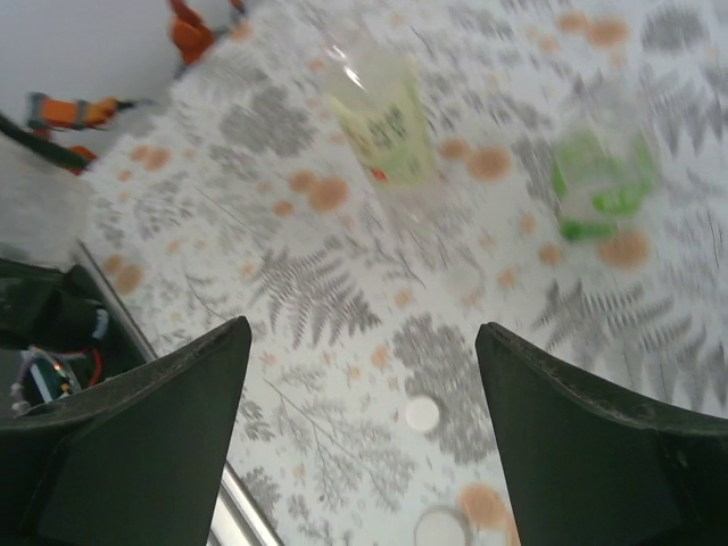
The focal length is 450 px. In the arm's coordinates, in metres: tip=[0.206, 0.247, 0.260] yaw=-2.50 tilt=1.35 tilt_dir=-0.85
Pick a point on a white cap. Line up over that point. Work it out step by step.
White cap: pixel (422, 413)
Going straight down, the gripper lands at: (458, 427)
Gap right in the image ≈ -0.026 m
Gap up in the image ≈ 0.010 m
Image right, in the arm's axes = (cos(yaw), sin(yaw)) = (cos(-2.50), sin(-2.50)) = (-0.801, -0.598)
Image up, in the arm's axes = (-sin(yaw), cos(yaw)) = (0.598, -0.801)
Move = gap right · image right + gap up · image up = -0.026 · (-0.801, -0.598) + 0.010 · (0.598, -0.801) = (0.027, 0.008) m
New position = tip + move = (0.206, 0.247) + (0.027, 0.008) = (0.233, 0.255) m
Length of the move = √(0.027² + 0.008²) = 0.028 m
Lined up already (within 0.02 m)? 0.028 ≥ 0.02, so no
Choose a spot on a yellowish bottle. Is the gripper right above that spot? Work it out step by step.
Yellowish bottle: pixel (380, 121)
Going straight down, the gripper lands at: (458, 427)
Gap right in the image ≈ -0.017 m
Gap up in the image ≈ 0.178 m
Image right, in the arm's axes = (cos(yaw), sin(yaw)) = (cos(-2.50), sin(-2.50)) = (-0.801, -0.598)
Image up, in the arm's axes = (-sin(yaw), cos(yaw)) = (0.598, -0.801)
Move = gap right · image right + gap up · image up = -0.017 · (-0.801, -0.598) + 0.178 · (0.598, -0.801) = (0.120, -0.132) m
New position = tip + move = (0.206, 0.247) + (0.120, -0.132) = (0.326, 0.115) m
Length of the move = √(0.120² + (-0.132)²) = 0.178 m
Lined up (within 0.02 m)? 0.178 ≥ 0.02, so no
